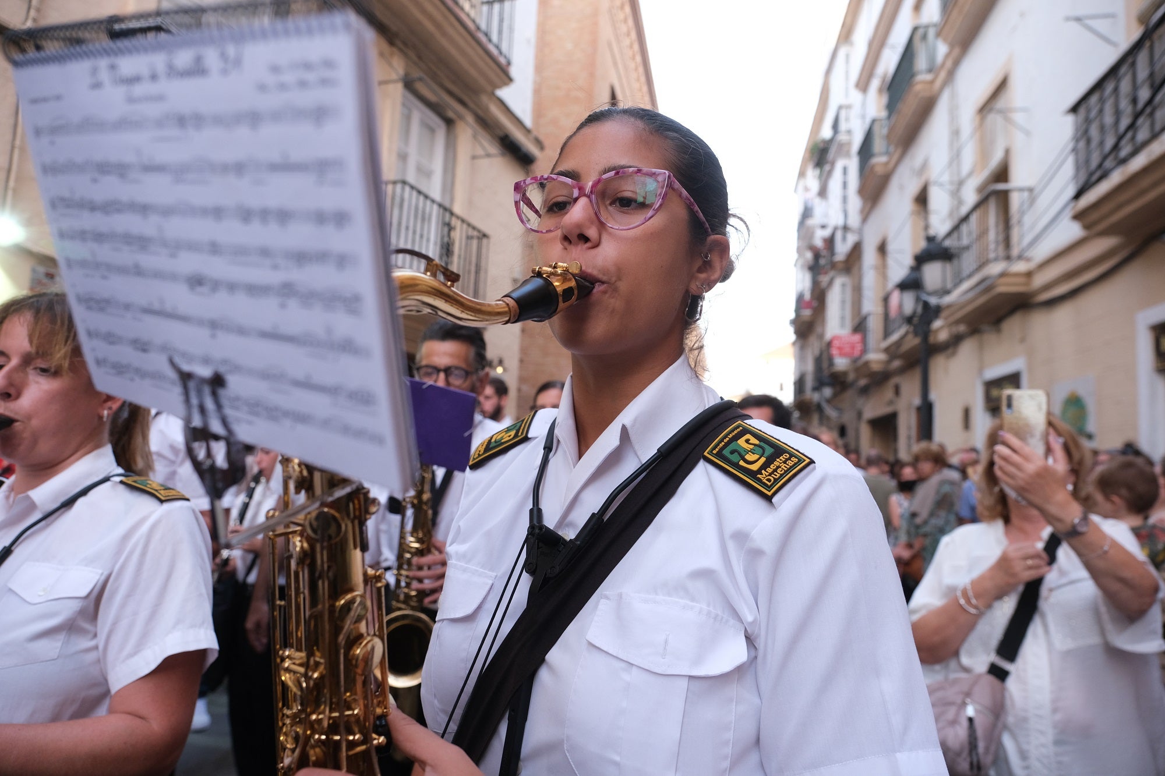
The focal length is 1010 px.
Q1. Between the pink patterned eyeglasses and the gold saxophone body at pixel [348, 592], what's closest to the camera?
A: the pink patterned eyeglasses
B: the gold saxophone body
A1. B

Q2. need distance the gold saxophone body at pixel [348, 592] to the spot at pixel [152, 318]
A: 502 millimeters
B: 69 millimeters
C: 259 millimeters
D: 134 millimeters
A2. C

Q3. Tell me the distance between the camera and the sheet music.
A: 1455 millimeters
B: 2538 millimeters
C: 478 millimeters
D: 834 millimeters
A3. C

